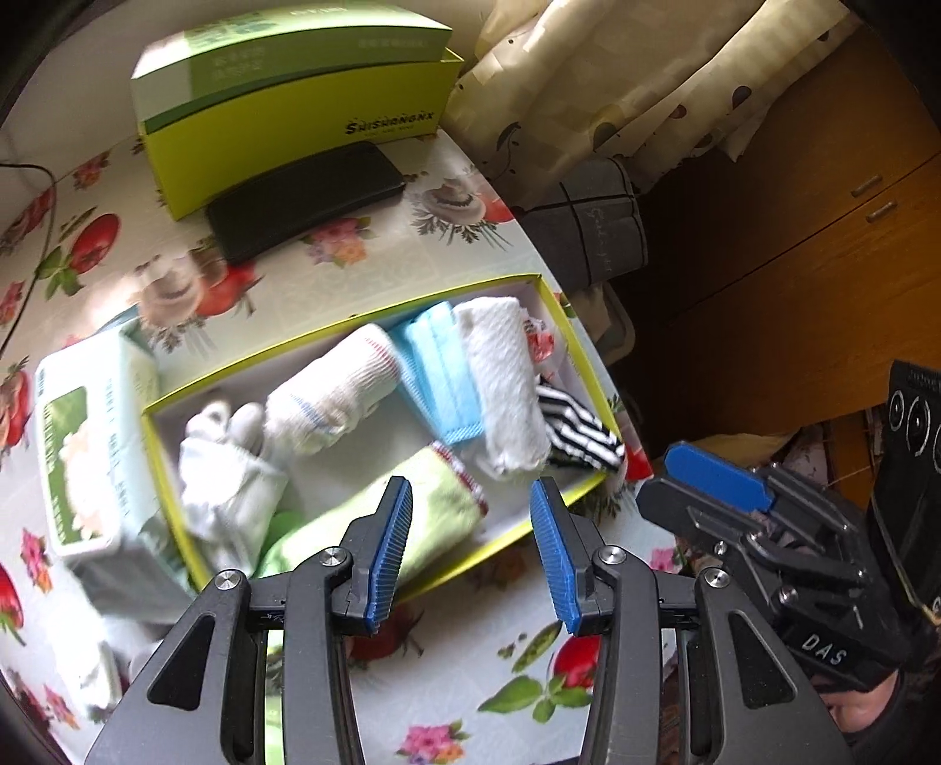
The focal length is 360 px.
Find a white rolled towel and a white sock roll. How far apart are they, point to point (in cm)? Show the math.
White rolled towel: at (506, 383), depth ~ 19.6 cm
White sock roll: at (336, 395), depth ~ 17.2 cm
Gap in the image plane ~ 8.7 cm
Depth gap = 19.6 - 17.2 = 2.4 cm
Total distance = sqrt(gap in the image plane**2 + depth gap**2) = sqrt(8.7**2 + 2.4**2) = 9.0 cm
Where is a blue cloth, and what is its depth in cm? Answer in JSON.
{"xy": [441, 377], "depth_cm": 20.7}
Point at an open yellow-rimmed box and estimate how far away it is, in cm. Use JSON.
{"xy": [544, 294], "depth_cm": 25.6}
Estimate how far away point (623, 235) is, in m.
0.592
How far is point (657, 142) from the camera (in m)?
0.521
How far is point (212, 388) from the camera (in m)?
0.168
